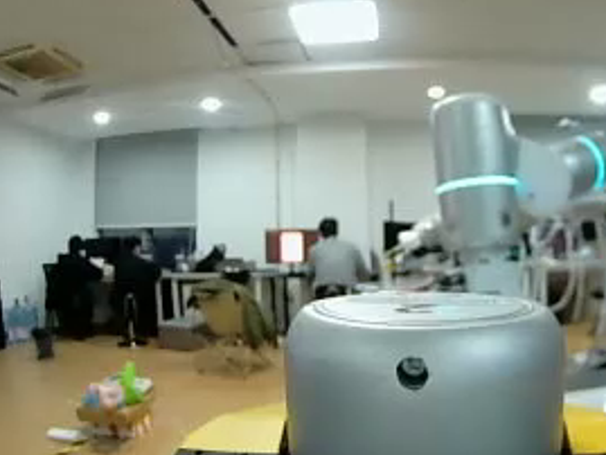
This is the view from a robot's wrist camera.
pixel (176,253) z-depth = 545 cm.
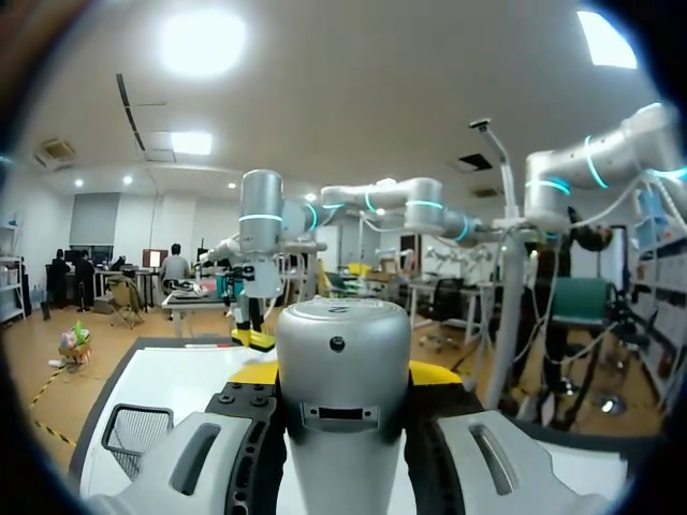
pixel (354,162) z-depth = 332 cm.
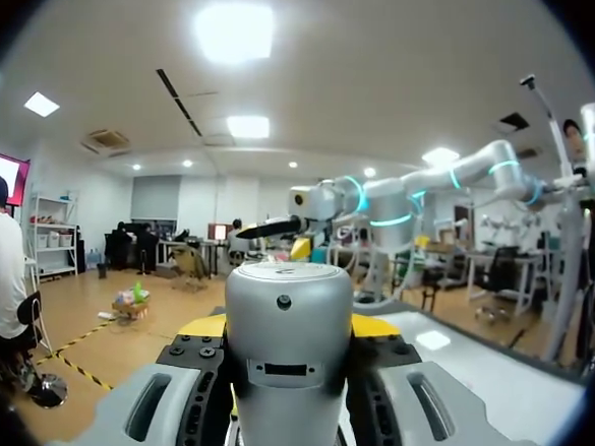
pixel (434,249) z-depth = 373 cm.
